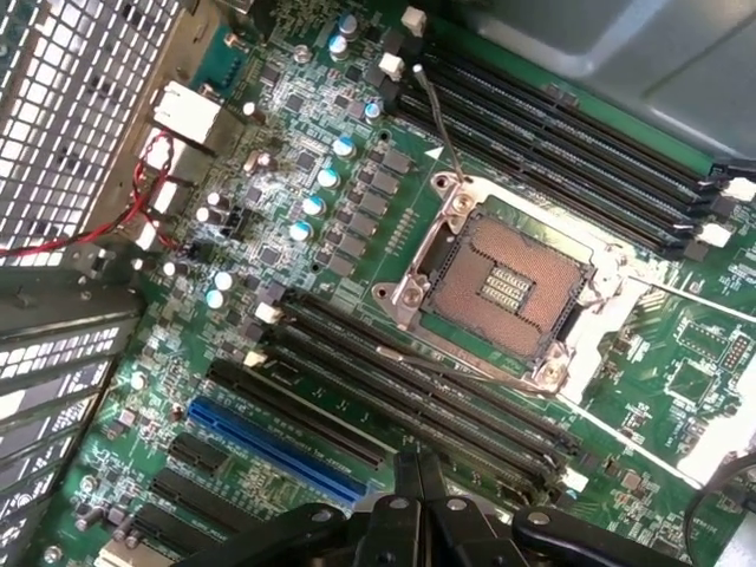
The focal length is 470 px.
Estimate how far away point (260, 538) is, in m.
0.090
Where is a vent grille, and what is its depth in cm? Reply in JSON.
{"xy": [77, 65], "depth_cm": 14.5}
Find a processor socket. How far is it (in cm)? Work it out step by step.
Pixel: (502, 286)
Opposite edges: (444, 257), (565, 319)
Apparent size = √((565 - 444)² + (319 - 257)²) = 136 px
True size ≈ 6.0 cm
Depth = focal length × true size / apparent size = 470 × 6.0 / 136 = 20.7 cm
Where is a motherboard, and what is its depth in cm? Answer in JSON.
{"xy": [528, 318], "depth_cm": 20.7}
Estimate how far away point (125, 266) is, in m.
0.216
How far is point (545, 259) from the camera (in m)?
0.205
